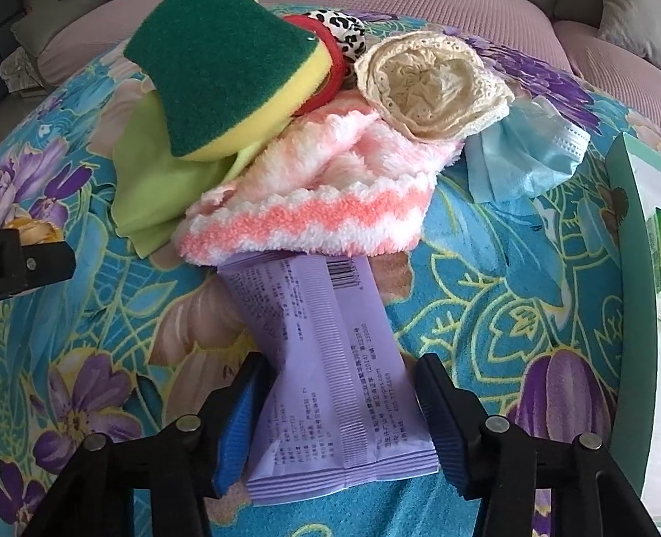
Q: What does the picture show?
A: A black gripper with blue pads is around a purple packet, next to a pile of soft items on a colourful floral cloth.
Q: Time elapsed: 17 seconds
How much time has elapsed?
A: 17 seconds have elapsed.
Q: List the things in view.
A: In view are a purple packet, a pink and white fluffy cloth, a green and yellow sponge, a light green cloth, a cream ruffled item, a light blue face mask, a red ring-like item, a black-and-white spotted item, a floral cloth and a black gripper.
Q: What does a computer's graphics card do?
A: It processes and produces the images shown on the screen.
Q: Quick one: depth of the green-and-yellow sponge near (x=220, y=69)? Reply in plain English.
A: Looks like 11.0 cm.
